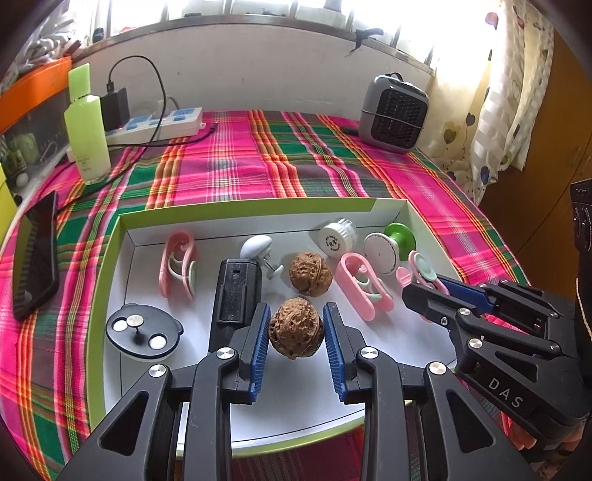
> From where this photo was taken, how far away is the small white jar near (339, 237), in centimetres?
15.9 centimetres.
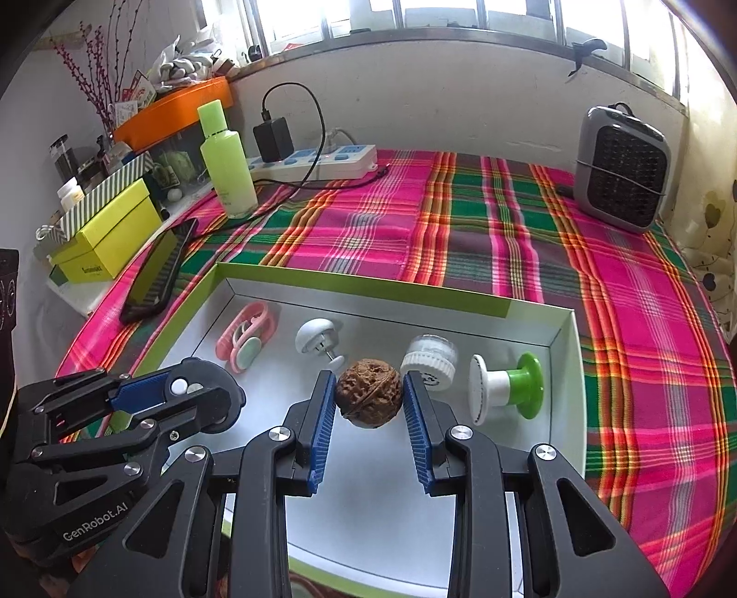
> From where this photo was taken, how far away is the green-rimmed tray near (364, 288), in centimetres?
16.4 centimetres.
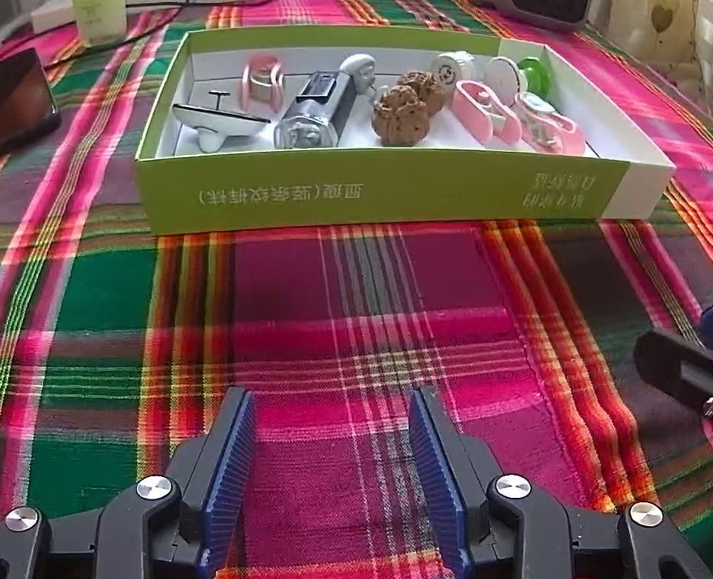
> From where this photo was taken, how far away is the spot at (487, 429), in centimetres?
13.2 centimetres.
